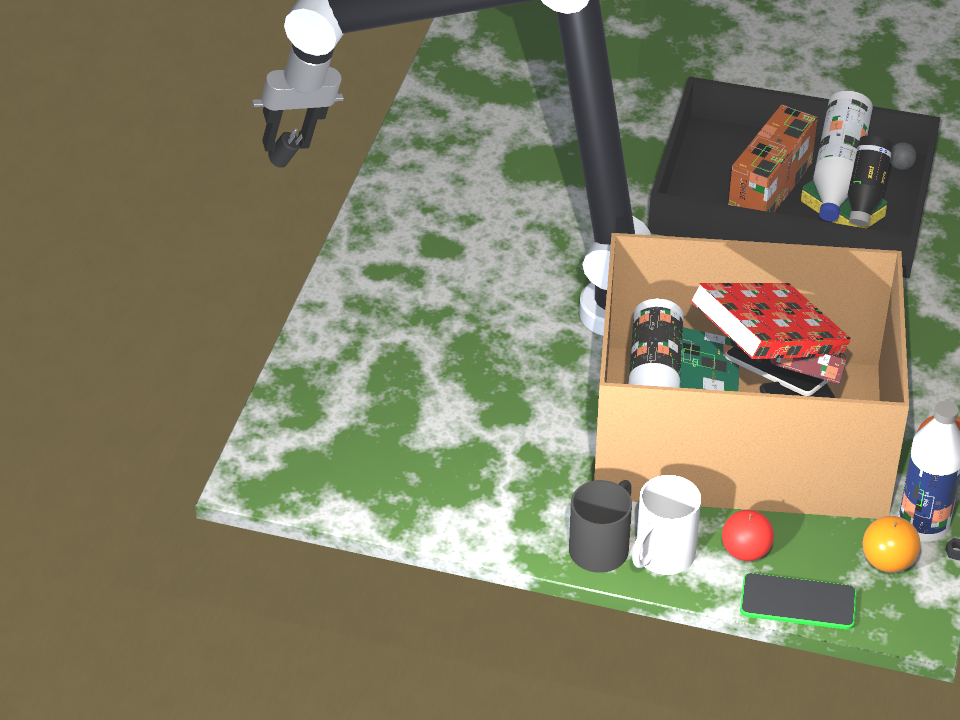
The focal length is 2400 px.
### Check which of the bottle near (933, 474) and the ball near (903, 156) is farther from the camera. Tell me briefly.
the ball

### Say whether the point at (717, 182) sits closer to the lens than the point at (210, 351) does.
yep

### Is the point at (340, 102) nearer to the camera than the point at (389, 394), or the other way round? Answer in a sentence.
The closer one is the point at (389, 394).

